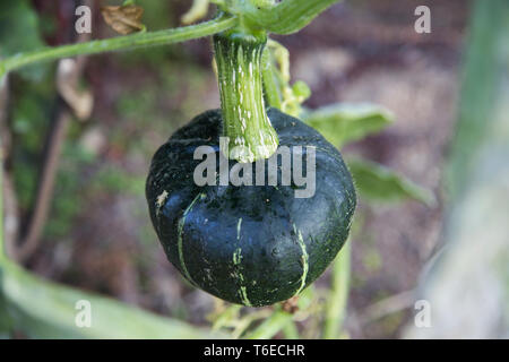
How far does the camera sit from the thick green stem seen at (243, 96)? Tell me briefly. 47.7 cm.
What's the depth to the dark green squash seen at (248, 217)? Tell me briefly. I'd say 48.0 cm.
How far is point (275, 258) from where the picture was taken? Tell me briefly. 47.5 cm or so.
Depth estimate for point (298, 201), please. Tell me briefly. Depth: 48.1 cm.
How far does the camera sit from point (319, 178)? Tell me briefly. About 49.0 cm from the camera.
